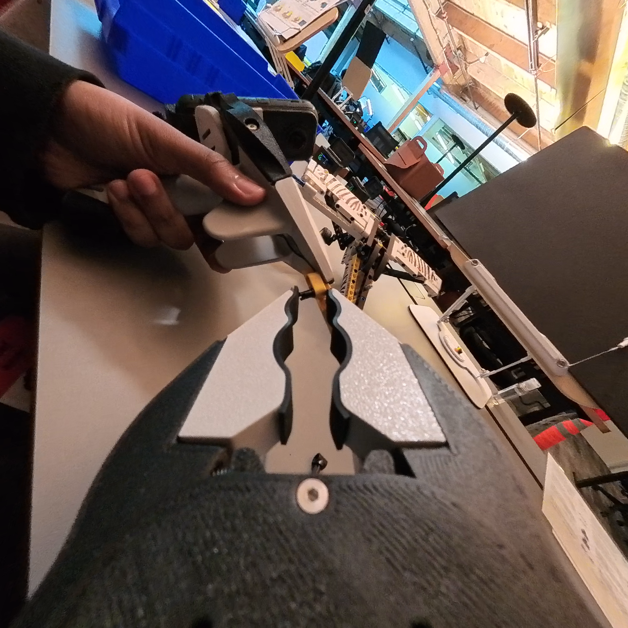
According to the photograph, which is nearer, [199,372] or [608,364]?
[199,372]

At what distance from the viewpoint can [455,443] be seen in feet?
0.21

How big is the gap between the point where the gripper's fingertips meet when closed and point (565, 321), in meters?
0.44

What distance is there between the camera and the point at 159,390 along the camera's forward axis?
0.481 ft

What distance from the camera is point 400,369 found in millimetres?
83

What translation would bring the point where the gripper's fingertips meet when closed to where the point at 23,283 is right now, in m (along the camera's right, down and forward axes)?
(-0.189, -0.005, 0.019)

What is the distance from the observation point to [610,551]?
1.539 feet

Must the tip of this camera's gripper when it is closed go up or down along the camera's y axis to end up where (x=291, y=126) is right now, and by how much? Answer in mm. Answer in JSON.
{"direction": "up", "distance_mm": 144}

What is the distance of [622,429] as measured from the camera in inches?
13.30

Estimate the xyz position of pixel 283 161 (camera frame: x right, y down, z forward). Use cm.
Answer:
(-1.8, -8.9, 15.4)

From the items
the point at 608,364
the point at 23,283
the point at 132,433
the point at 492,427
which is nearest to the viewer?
the point at 132,433

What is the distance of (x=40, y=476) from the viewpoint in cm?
10.1

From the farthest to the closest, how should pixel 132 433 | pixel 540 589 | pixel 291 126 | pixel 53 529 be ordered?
pixel 291 126
pixel 53 529
pixel 132 433
pixel 540 589

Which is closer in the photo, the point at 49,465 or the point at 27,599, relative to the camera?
the point at 27,599

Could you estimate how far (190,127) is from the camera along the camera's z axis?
0.20 m

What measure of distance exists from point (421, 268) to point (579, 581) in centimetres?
44.0

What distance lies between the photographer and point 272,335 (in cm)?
9.7

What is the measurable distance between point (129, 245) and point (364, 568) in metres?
0.22

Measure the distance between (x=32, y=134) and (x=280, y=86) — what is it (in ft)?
1.84

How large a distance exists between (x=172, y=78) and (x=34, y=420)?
41.0 cm

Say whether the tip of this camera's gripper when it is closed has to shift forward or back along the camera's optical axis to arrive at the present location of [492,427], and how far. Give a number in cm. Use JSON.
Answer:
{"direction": "forward", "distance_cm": 30.0}

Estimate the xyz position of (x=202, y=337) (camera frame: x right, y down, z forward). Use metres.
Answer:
(-0.078, 0.016, 0.184)

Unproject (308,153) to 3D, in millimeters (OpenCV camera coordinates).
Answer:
(-5, -149, 244)

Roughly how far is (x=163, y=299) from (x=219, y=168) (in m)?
0.09

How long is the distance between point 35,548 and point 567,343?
54.5 centimetres

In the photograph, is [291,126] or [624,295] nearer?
[291,126]

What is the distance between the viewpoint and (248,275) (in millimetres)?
258
